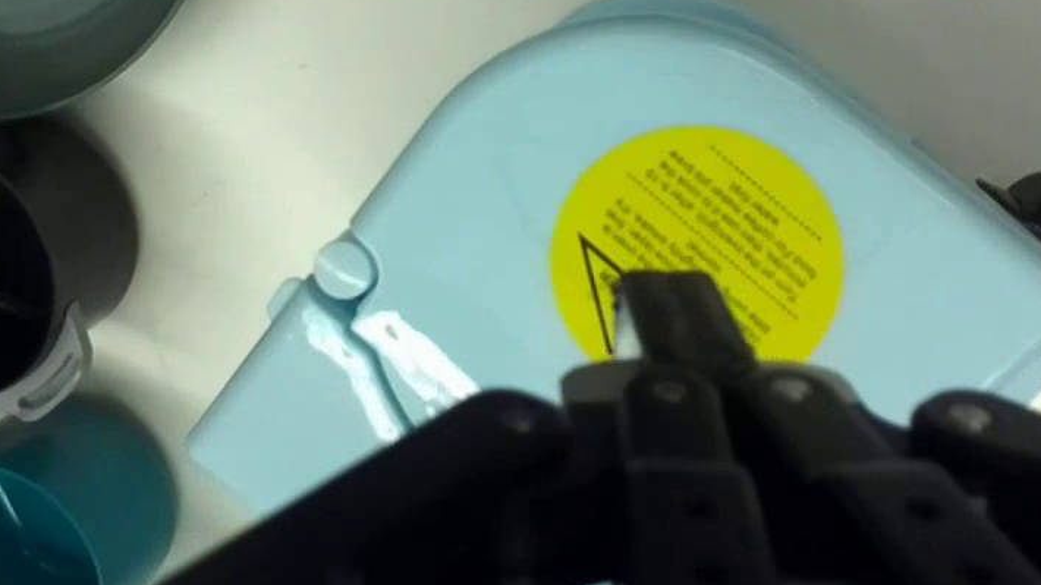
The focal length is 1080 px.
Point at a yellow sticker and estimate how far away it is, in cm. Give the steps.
Position in the image: (697, 200)
Opposite edges: (552, 243), (840, 243)
Apparent size = 840 - 552 = 288 px
Physical size ≈ 6.4 cm
Depth = focal length × physical size / apparent size = 1080 × 6.4 / 288 = 24.0 cm
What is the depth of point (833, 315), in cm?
24.1
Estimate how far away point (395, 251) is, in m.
0.260
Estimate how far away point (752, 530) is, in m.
0.095
